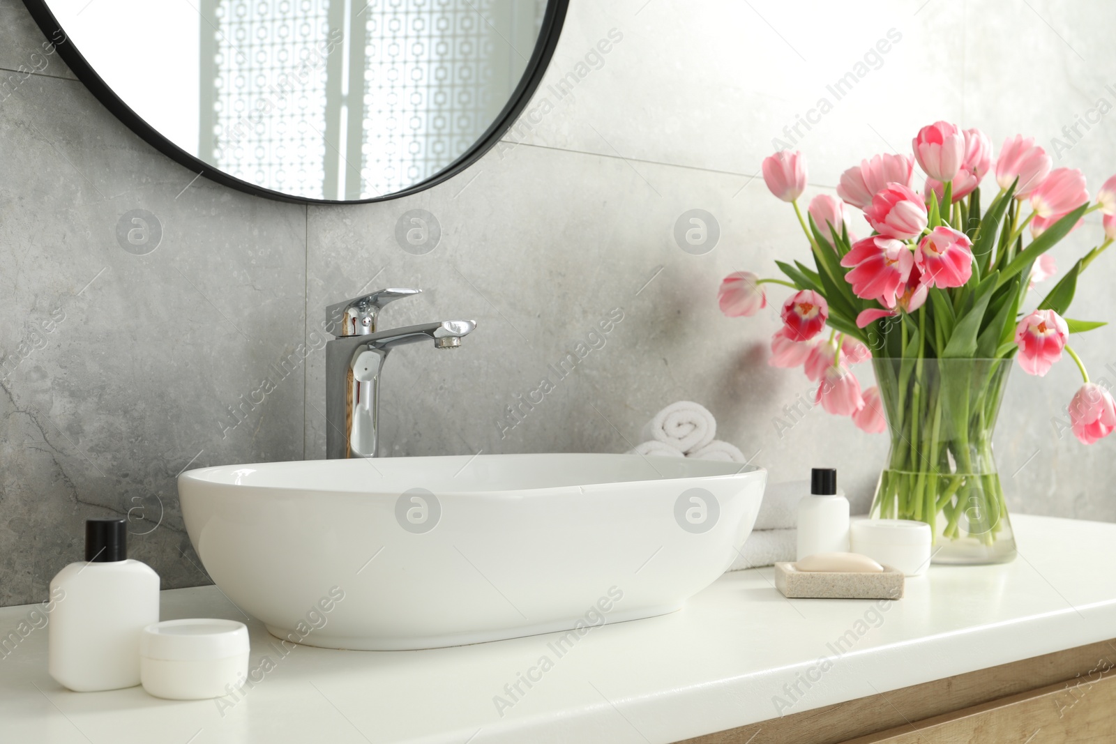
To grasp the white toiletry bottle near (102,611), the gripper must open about 7.6 centimeters.
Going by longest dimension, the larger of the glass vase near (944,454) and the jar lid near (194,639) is the glass vase.
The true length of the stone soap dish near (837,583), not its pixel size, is 12.3 centimeters.
